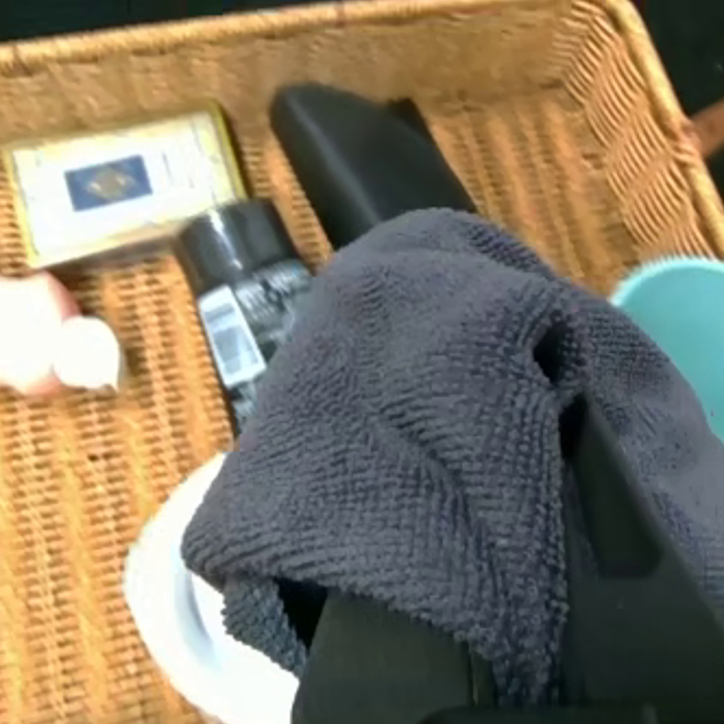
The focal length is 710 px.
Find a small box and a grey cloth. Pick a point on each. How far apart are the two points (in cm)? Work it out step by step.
Small box: at (114, 184), depth ≈ 30.9 cm
Grey cloth: at (384, 498), depth ≈ 7.6 cm
Offset in the image plane ≈ 16.5 cm
Depth offset = 30.9 - 7.6 = 23.3 cm
Straight-line distance = √(offset in the image plane² + depth offset²) = √(16.5² + 23.3²) = 28.6 cm
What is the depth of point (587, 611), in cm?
6.9
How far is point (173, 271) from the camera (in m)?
0.327
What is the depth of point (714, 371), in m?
0.269
